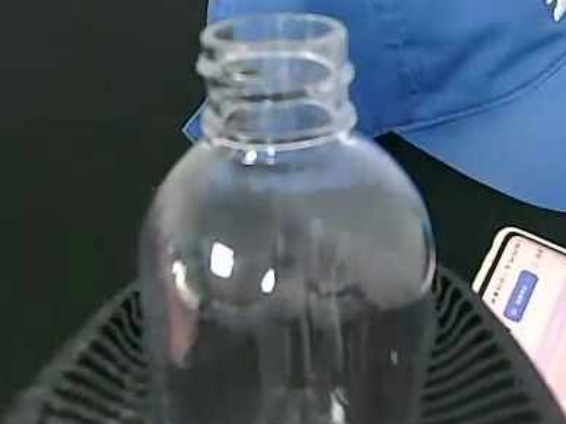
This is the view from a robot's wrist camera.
distance camera the blue cap at (458, 16)
[centimetres] Number only. 26.2
How far does the blue cap at (458, 16) sit from pixel (486, 77)? [centimetres] Number only. 3.8
So which is further, pixel (188, 32) or pixel (486, 77)? pixel (188, 32)
Pick the farther one: pixel (184, 41) or pixel (479, 179). pixel (184, 41)
What is the depth value of pixel (99, 248)? [centimetres] Number only. 31.7
